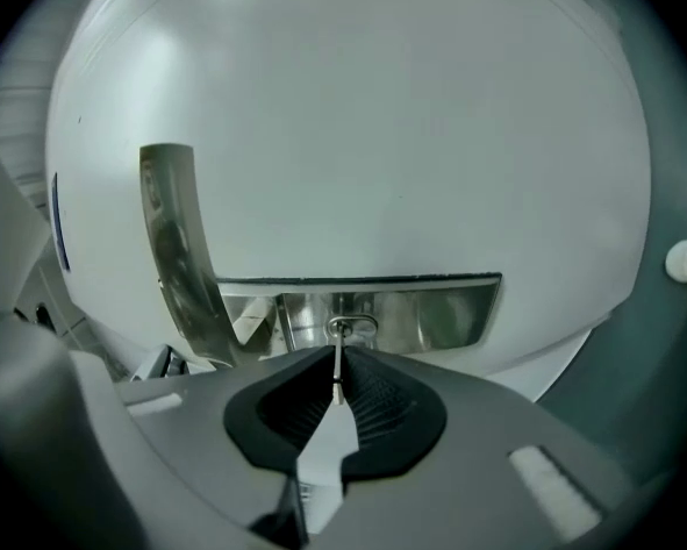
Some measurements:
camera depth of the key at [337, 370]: 10.0 cm.
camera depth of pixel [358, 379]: 8.9 cm.
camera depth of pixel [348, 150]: 9.7 cm.
